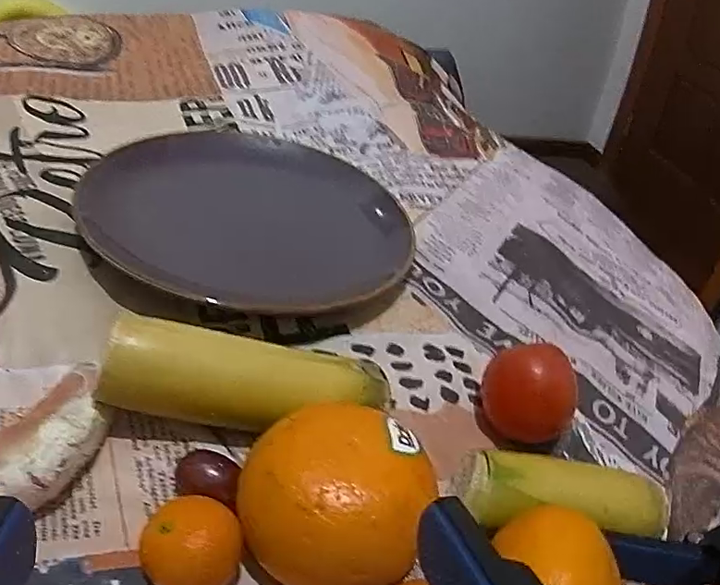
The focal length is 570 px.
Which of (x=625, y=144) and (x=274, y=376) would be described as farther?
(x=625, y=144)

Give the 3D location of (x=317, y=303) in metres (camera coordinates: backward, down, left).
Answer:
(-0.265, 0.005, 0.020)

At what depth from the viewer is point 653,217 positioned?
79.47 inches

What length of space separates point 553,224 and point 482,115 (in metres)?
1.62

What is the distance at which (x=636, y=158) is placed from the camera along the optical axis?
6.706 feet

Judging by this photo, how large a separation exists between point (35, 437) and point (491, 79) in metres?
1.92

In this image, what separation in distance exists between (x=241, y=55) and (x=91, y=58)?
157 mm

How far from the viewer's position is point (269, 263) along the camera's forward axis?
29.9 cm

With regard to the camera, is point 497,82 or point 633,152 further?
point 633,152

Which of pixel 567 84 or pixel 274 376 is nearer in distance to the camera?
pixel 274 376

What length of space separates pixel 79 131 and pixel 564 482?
1.371 ft

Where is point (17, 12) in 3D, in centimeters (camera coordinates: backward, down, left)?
(-99.6, -66.3, 71.9)

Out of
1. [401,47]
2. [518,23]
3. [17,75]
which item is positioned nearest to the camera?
[17,75]

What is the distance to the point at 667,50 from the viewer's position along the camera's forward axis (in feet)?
5.83

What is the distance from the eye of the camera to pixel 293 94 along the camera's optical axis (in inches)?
20.44

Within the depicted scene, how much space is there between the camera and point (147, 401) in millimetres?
189

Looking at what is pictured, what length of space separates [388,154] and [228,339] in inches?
11.15

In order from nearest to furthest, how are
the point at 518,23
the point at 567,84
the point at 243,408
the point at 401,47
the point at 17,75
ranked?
the point at 243,408 < the point at 17,75 < the point at 401,47 < the point at 518,23 < the point at 567,84

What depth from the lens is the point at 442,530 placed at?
100 mm

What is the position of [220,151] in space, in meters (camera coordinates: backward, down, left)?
(-0.365, -0.096, 0.090)

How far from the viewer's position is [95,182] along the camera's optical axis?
0.29 metres

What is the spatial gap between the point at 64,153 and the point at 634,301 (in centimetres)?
43.0

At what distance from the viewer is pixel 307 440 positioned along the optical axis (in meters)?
0.17
